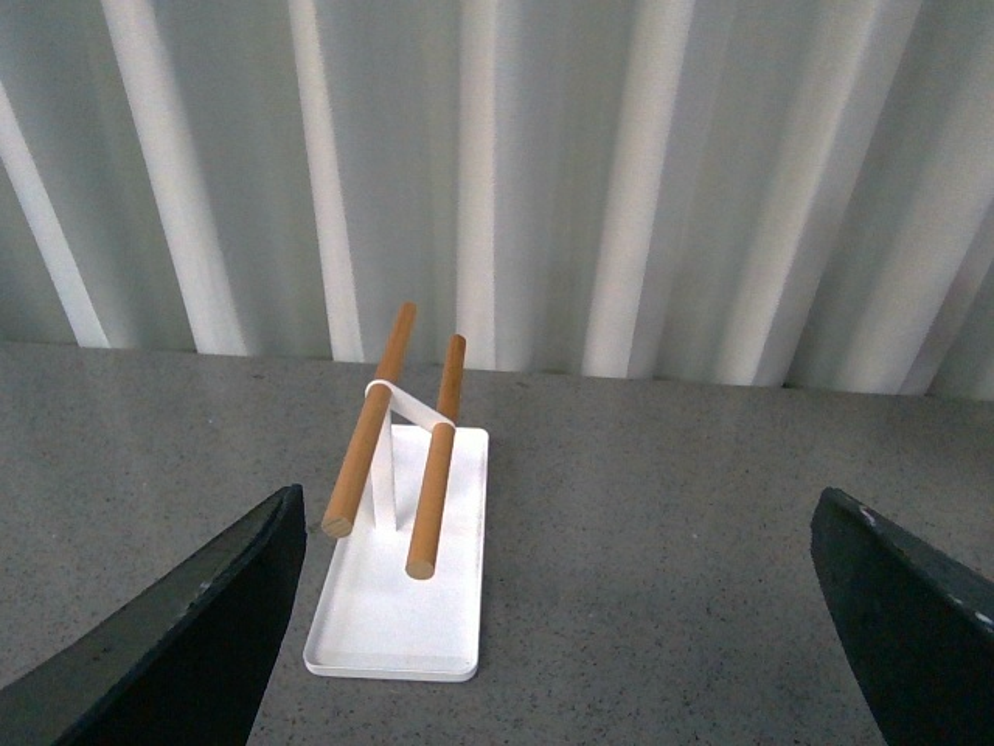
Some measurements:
Centering the claw on the white rack @ [396, 622] means moving it 75 mm to the left and 275 mm down.
The remaining forward travel before the fingers are even with the white rack @ [396, 622] is 199 mm.
